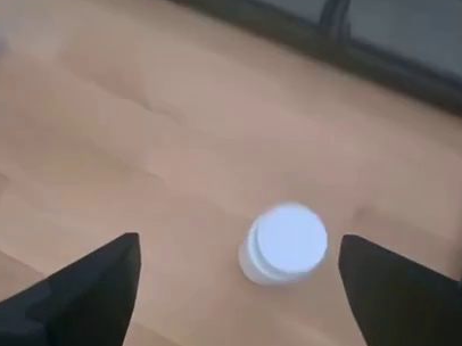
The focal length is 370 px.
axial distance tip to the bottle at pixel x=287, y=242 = 6.7 cm.
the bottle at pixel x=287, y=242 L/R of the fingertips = Right.
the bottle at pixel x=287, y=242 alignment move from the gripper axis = 3.0 cm right, then 3.1 cm down.
